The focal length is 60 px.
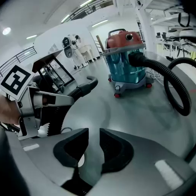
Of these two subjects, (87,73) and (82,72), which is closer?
(87,73)

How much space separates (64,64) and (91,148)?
385.8cm

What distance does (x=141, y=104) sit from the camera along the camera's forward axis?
35.8 cm

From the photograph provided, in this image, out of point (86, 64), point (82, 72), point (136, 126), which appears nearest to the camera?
point (136, 126)

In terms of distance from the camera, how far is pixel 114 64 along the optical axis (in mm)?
383

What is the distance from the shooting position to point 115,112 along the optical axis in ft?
1.313

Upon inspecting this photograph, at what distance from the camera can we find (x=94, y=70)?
1.346 m

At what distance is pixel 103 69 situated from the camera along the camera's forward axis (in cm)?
113.9

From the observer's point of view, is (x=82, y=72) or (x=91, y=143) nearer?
(x=91, y=143)

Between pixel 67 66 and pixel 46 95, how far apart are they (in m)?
3.676

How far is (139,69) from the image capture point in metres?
0.339

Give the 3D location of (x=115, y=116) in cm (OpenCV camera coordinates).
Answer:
(11.8, 12.4, 38.2)

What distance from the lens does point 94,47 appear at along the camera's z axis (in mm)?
2150

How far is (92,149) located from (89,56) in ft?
9.801

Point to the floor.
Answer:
[195,103]

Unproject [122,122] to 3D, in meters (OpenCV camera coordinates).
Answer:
(0.153, 0.151, 0.335)

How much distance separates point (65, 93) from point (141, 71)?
1.170m

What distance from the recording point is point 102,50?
3.293 meters
